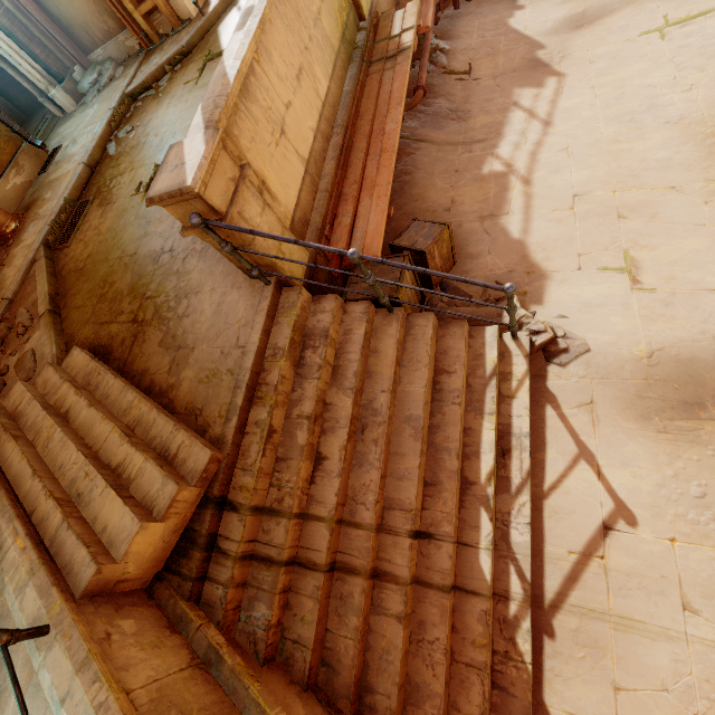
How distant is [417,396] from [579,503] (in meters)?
1.70

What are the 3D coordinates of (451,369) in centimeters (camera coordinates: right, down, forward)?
(95, 12, 360)

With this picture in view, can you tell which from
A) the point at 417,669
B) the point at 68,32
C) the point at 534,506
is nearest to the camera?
the point at 417,669

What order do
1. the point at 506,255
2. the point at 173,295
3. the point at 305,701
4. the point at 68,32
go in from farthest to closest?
the point at 68,32
the point at 506,255
the point at 173,295
the point at 305,701

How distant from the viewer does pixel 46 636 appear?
215 centimetres

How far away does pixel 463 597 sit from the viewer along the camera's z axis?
2998mm

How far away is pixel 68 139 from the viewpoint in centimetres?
787

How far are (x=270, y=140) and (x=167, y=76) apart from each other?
234 inches

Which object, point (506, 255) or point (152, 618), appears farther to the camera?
point (506, 255)

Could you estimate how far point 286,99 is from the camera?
3805mm

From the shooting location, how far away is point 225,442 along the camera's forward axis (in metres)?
3.07

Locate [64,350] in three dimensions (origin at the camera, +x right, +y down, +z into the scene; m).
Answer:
(-3.92, -0.10, 4.77)

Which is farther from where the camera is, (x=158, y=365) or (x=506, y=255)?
(x=506, y=255)

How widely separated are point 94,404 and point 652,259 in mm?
6321

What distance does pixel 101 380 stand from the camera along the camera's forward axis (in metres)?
3.94

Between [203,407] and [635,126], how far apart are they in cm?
705

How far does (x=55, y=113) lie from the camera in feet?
28.8

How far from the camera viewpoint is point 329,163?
4.46 meters

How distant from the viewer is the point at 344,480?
10.3 feet

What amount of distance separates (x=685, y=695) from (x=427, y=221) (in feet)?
15.9

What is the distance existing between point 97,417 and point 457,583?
3.67 m

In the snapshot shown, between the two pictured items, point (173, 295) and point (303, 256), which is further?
point (173, 295)

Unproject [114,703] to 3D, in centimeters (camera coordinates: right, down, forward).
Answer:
(-125, 178, 184)
